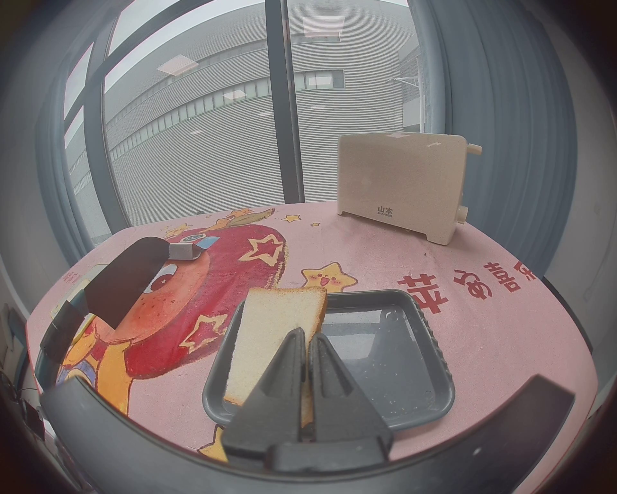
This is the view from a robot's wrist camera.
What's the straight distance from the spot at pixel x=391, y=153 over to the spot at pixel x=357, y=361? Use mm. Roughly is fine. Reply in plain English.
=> The estimated distance from the spot at pixel x=357, y=361 to the spot at pixel x=391, y=153 is 270 mm.
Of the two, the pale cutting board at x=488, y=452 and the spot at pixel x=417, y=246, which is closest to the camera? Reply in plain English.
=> I can't answer that: there isn't a pale cutting board in the photo.
